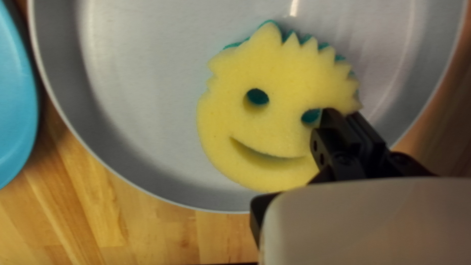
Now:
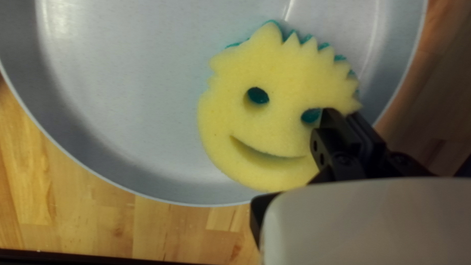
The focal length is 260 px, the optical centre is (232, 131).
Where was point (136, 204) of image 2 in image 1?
[197, 216]
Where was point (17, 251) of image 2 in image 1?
out of view
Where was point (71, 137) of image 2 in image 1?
[133, 168]
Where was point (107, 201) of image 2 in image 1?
[171, 218]
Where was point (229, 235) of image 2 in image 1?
hidden
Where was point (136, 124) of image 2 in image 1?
[186, 146]
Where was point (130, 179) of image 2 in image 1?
[190, 197]
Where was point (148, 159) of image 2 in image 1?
[202, 175]
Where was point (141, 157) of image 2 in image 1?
[195, 175]
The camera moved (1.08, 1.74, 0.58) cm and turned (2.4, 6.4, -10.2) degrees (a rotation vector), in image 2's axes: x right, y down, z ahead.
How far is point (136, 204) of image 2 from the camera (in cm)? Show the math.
Same point in image 1: (197, 216)
Lens distortion: small
With the camera's turn undone = (197, 216) rotated by (-2.4, -6.4, 10.2) degrees = (150, 220)
Disparity in y = 220 - 204 = 16 px
Pixels from centre = 220 - 131 = 89 px
Depth = (focal length * move down - pixels from centre * move ahead) / disparity = (260 * 1.74 - 89 * 0.58) / 16 = (452.4 - 51.62) / 16 = 400.78 / 16 = 25.0 cm
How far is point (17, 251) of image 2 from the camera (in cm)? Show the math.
Same point in image 1: out of view, so can't triangulate
Depth: about 26.6 cm
